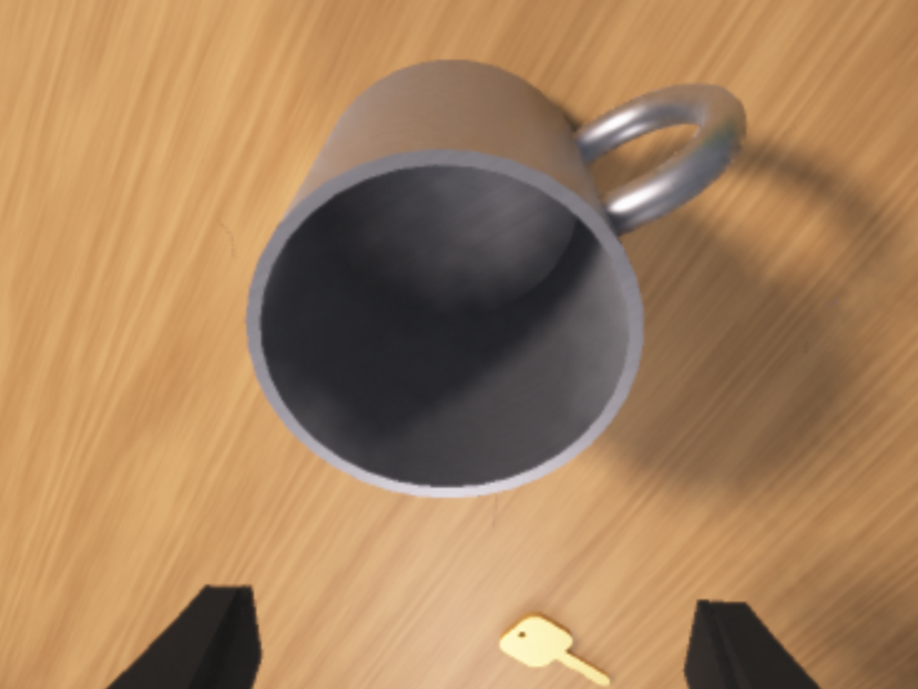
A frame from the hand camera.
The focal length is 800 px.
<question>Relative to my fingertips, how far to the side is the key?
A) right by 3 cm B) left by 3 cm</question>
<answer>A) right by 3 cm</answer>
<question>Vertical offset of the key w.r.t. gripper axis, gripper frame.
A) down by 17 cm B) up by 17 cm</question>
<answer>A) down by 17 cm</answer>
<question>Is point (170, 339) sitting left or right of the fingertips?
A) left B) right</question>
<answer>A) left</answer>
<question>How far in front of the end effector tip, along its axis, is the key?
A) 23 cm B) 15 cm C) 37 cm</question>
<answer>B) 15 cm</answer>
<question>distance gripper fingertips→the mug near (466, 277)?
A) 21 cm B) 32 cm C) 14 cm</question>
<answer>C) 14 cm</answer>
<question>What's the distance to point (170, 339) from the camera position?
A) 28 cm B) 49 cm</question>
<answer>A) 28 cm</answer>
